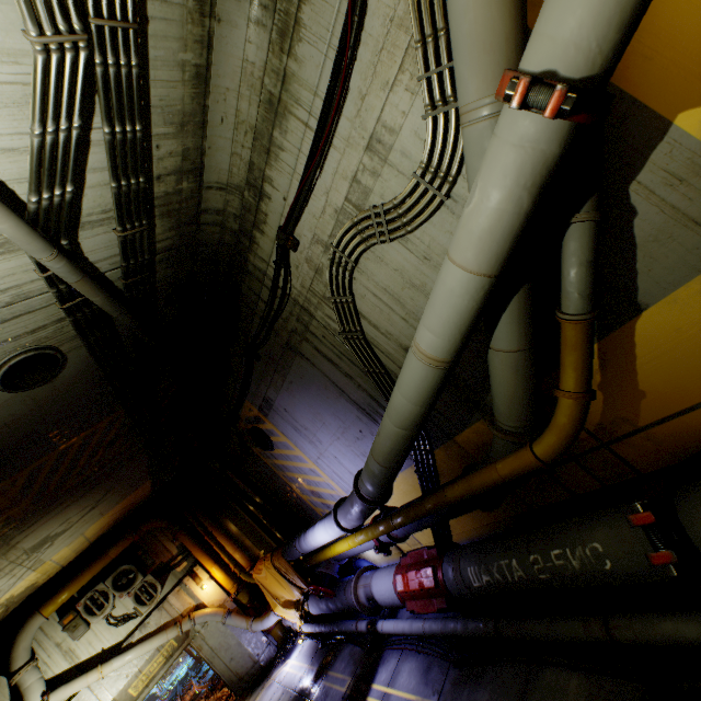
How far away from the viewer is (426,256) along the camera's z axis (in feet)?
13.7

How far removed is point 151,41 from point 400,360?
452cm

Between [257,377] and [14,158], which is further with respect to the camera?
[257,377]

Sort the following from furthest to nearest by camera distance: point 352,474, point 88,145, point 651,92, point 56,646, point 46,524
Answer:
1. point 56,646
2. point 46,524
3. point 352,474
4. point 88,145
5. point 651,92

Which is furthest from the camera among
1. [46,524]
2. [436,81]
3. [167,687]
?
[167,687]

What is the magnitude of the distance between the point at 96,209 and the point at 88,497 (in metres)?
8.54

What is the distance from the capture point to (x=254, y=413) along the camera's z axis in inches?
351

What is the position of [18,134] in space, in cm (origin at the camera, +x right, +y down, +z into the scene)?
(-293, -191, 309)

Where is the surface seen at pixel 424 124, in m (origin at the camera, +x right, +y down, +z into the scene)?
(0.73, -2.24, 3.47)

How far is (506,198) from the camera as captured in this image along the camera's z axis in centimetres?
233

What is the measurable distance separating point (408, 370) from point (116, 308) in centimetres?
427

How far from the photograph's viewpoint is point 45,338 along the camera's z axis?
479 cm

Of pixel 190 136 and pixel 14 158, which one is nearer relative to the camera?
pixel 14 158

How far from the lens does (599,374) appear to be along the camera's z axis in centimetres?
374

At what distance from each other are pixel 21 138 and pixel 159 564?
14035 millimetres

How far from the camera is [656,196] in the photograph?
2.81 m

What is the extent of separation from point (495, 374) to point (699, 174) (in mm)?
2163

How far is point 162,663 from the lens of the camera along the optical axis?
11305 millimetres

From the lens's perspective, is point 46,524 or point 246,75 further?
point 46,524

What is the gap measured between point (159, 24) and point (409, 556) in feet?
26.7

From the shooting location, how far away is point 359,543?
672 centimetres

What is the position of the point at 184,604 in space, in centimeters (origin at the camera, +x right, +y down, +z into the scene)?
(-568, 869, 1201)

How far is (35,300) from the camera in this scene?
14.1 feet
